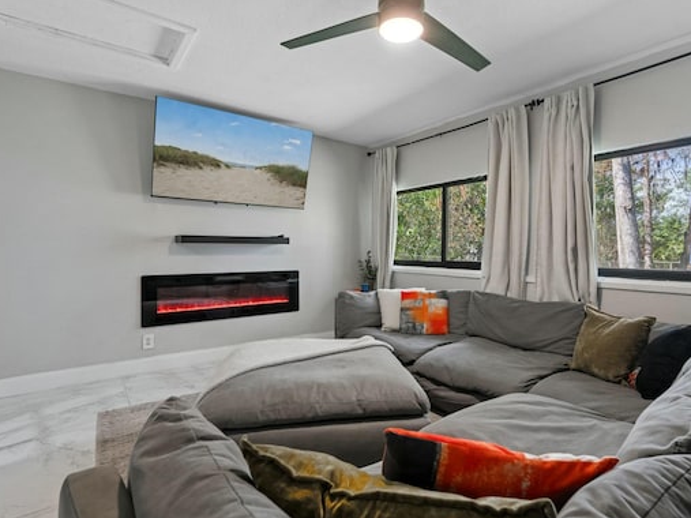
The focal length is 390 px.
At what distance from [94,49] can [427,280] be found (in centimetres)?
348

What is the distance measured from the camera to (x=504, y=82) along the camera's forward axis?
3.05 metres

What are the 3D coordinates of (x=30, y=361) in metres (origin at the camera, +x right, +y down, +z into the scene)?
(-2.51, 0.83, 3.37)

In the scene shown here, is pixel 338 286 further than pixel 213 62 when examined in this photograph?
Yes

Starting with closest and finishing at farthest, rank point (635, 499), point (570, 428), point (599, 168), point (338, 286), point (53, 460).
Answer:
point (635, 499) < point (570, 428) < point (53, 460) < point (599, 168) < point (338, 286)

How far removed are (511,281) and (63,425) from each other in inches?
135

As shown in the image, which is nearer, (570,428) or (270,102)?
(570,428)

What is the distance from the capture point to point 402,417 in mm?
1823

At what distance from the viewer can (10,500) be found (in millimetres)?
1946

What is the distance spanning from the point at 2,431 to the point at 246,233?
241 cm

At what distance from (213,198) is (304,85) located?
1.48 metres

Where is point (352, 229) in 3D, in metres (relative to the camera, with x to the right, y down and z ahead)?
(0.11, -0.39, 5.14)

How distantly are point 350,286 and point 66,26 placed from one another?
365cm

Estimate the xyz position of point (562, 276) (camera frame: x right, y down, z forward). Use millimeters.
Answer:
(1675, 130, 2876)

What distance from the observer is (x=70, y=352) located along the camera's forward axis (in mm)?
3505

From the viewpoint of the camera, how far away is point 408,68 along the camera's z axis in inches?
114

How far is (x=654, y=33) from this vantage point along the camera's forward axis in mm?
2252

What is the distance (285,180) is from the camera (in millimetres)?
4381

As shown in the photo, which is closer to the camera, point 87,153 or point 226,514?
point 226,514

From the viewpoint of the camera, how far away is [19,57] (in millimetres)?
3034

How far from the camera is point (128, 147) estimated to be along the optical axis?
3726 millimetres

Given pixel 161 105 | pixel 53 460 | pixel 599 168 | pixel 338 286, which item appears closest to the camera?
pixel 53 460

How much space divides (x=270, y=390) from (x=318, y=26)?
2.13 m
